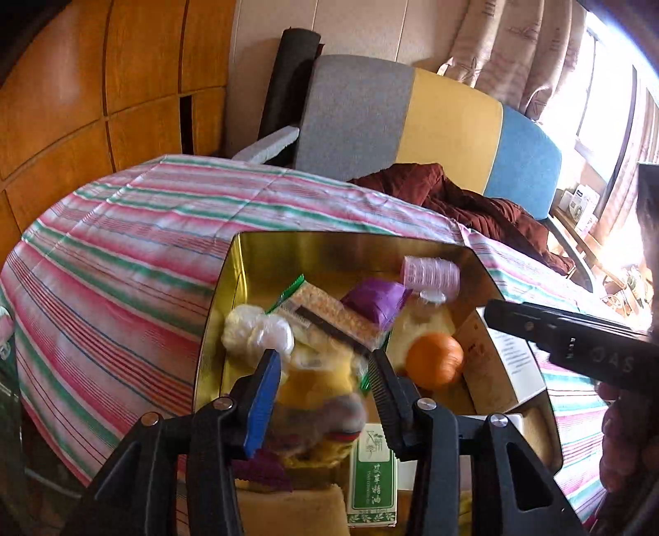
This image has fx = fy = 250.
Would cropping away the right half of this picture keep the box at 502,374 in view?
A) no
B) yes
A)
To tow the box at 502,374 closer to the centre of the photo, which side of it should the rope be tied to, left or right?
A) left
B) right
A)
